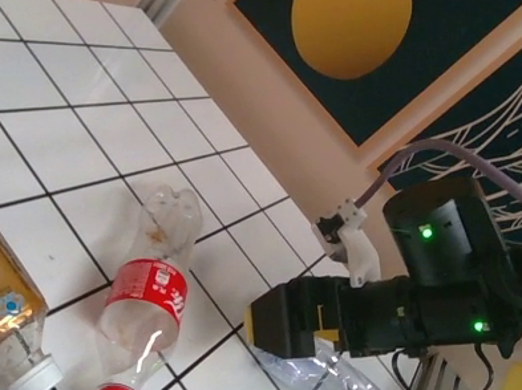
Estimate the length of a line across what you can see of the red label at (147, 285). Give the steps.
True size ~ 5.8 cm
Endpoints: (115, 277), (186, 296)
Size in the image = sqrt((186 - 115)**2 + (296 - 277)**2) = 73 px
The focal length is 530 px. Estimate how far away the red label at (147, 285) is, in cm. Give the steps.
Depth = focal length * true size / size in the image = 530 * 5.8 / 73 = 42.1 cm
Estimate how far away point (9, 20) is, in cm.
60.2
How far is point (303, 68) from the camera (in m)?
0.810
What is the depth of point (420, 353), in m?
0.406
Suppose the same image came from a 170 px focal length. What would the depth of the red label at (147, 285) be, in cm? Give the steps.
Depth = focal length * true size / size in the image = 170 * 5.8 / 73 = 13.5 cm
